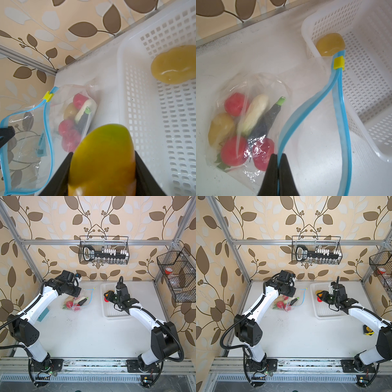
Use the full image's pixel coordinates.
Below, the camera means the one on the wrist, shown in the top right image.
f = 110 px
Looking at this photo, is point column 389, row 104 farther from the camera than point column 390, row 159? True or false?
=> True.
Along the viewing direction, how far away is point column 258, row 186? Answer in cm.
=> Roughly 28.7 cm.
So is point column 240, row 96 further from the camera than 65 cm, would you say? True or false?
=> False.
Please tell me the depth of point column 320, row 164 as seen from the camera. Answer in cm.
=> Roughly 32.7 cm.
